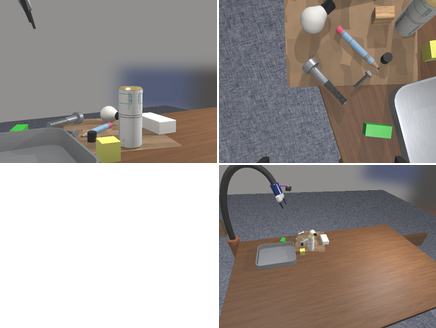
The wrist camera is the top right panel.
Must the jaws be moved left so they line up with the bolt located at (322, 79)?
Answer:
yes
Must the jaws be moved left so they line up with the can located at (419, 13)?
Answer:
no
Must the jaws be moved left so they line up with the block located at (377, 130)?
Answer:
no
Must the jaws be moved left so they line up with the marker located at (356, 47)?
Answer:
no
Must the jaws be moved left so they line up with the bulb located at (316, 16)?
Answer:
yes
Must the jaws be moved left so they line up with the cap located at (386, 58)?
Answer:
no
